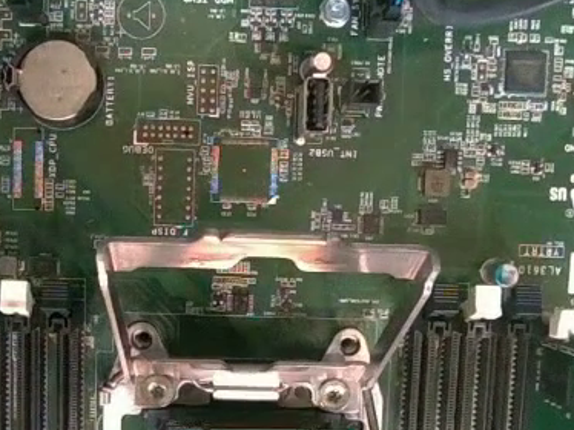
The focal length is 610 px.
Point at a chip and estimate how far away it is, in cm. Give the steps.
Pixel: (524, 65)
Endpoints: (525, 49), (525, 95)
Size in pixels = 95 - 49 = 46 px
Actual size ≈ 1.2 cm
Distance from the camera = focal length · actual size / size in pixels = 610 · 1.2 / 46 = 15.9 cm
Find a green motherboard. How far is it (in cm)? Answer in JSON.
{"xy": [537, 148], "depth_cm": 16.5}
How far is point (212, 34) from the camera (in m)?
0.16
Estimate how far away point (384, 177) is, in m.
0.17
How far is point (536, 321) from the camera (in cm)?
15.8
